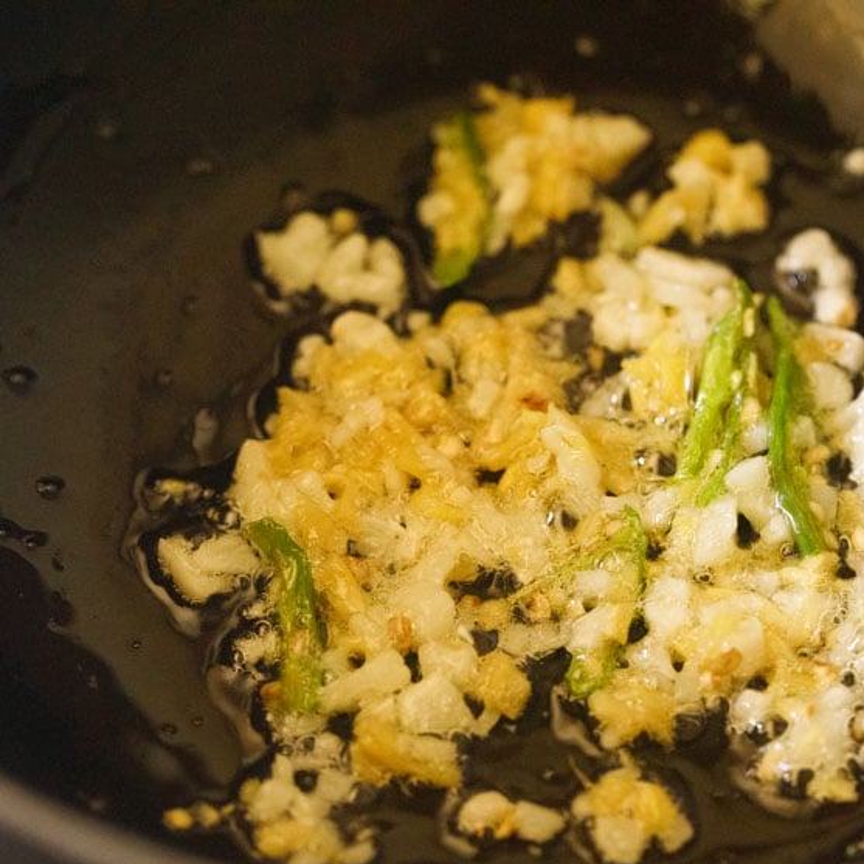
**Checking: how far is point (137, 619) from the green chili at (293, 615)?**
Approximately 2.1 centimetres.

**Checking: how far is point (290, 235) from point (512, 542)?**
Approximately 6.5 centimetres.

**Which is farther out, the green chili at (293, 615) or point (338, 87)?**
Point (338, 87).

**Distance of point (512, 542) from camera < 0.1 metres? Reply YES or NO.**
NO.

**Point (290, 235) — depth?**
Approximately 26.3 centimetres.

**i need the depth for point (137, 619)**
Approximately 22.5 centimetres.

